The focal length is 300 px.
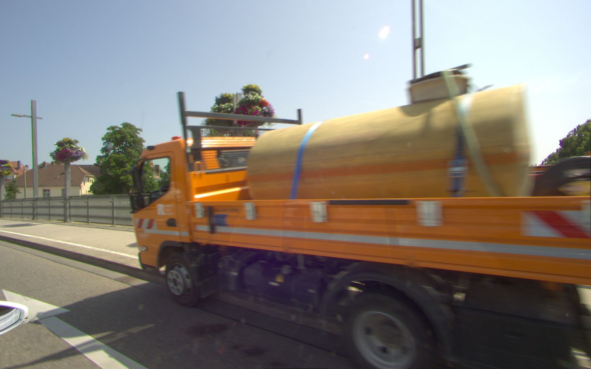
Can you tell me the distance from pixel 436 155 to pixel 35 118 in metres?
23.8

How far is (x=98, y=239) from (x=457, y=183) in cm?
992

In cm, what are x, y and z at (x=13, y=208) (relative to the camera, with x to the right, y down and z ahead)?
(-2001, 128, 2137)

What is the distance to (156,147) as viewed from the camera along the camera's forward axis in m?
4.01

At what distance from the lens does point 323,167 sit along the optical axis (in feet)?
9.09

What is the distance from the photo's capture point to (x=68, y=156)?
15039mm

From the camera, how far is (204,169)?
3.64m

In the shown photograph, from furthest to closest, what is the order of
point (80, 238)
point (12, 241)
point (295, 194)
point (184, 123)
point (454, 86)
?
point (12, 241), point (80, 238), point (184, 123), point (295, 194), point (454, 86)

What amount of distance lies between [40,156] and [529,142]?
2365 cm

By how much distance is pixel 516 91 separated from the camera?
7.27ft

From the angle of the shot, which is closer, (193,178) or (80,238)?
(193,178)

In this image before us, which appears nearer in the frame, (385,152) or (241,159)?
(385,152)

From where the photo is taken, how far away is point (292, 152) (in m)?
3.02

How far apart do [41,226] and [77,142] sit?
430cm

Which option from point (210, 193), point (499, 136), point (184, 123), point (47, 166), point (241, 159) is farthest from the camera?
point (47, 166)

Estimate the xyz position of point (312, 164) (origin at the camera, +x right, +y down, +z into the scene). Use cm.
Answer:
(16, -24, 284)

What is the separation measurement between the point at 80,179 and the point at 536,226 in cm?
8642

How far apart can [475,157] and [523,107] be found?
433 millimetres

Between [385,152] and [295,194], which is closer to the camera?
[385,152]

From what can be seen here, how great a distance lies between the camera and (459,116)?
2.30m

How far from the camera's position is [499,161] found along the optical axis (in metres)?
2.05

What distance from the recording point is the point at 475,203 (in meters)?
1.83

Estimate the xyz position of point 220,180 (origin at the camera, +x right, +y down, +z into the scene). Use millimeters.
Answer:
(-907, -116, 3642)
